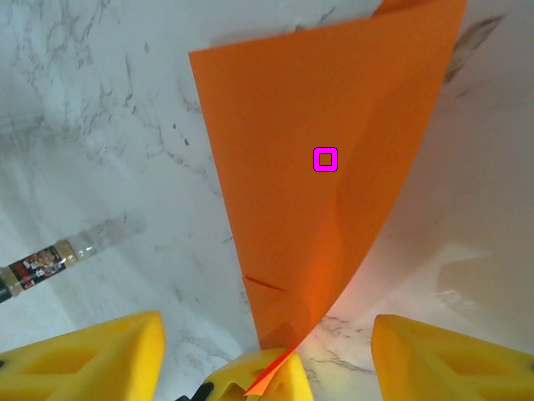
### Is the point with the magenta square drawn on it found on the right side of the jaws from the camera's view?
yes

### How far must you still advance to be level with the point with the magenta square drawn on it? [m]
0.028 m

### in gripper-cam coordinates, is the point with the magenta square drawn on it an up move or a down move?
up

